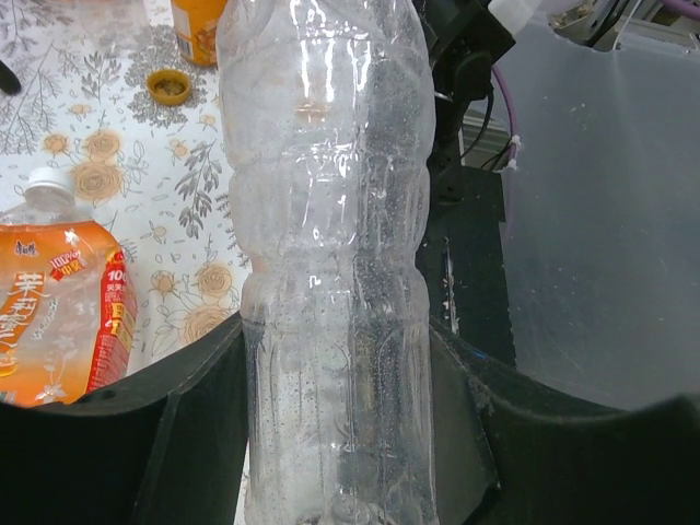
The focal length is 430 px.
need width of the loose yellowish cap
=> I'd estimate 1.6 inches.
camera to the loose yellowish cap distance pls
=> Approximately 17.0 inches.
